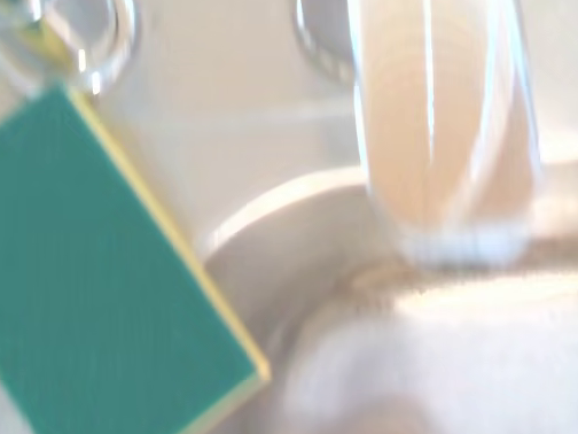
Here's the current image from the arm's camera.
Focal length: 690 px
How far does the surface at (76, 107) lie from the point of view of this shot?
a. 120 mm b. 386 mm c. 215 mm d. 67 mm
c.
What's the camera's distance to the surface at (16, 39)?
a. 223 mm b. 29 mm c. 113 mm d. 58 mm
a.
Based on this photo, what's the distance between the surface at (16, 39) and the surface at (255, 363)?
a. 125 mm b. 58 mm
a.
